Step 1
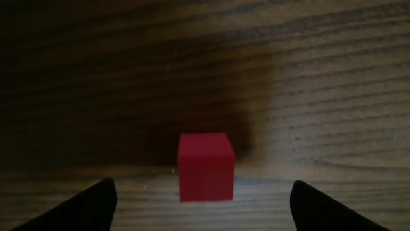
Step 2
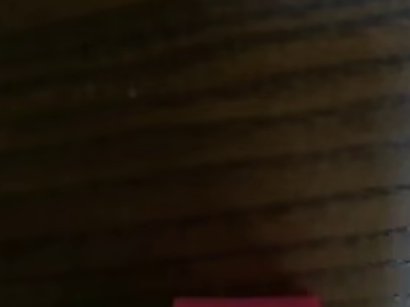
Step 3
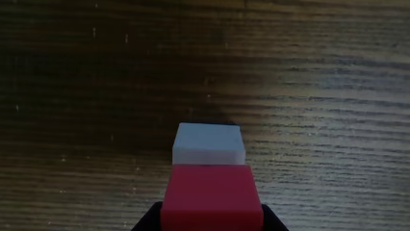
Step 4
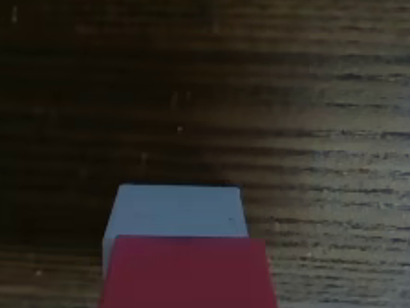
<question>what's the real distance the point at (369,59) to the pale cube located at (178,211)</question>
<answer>~49 mm</answer>
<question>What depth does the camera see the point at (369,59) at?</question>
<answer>~121 mm</answer>
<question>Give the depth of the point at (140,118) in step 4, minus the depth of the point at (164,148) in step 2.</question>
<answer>27 mm</answer>
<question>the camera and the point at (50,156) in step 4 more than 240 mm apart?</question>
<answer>no</answer>
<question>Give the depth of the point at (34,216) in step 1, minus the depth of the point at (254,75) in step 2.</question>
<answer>34 mm</answer>
